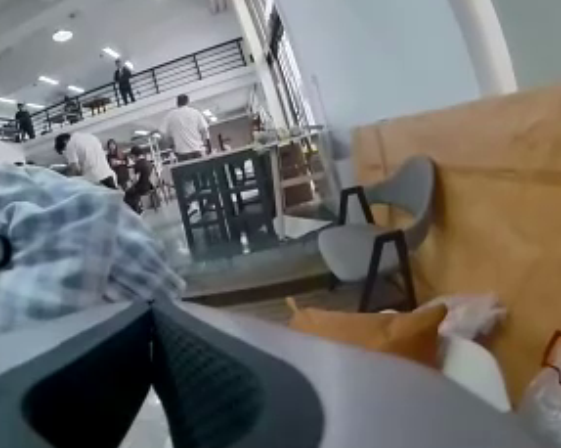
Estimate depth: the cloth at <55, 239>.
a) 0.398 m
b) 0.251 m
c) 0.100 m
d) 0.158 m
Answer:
d
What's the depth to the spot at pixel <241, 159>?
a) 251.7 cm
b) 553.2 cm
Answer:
a
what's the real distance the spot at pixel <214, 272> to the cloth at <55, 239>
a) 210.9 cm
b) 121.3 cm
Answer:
a
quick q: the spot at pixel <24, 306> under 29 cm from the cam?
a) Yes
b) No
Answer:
a
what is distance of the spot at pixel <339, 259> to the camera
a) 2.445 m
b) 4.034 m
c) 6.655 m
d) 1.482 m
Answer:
d
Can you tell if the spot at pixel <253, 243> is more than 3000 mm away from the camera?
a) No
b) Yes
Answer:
a
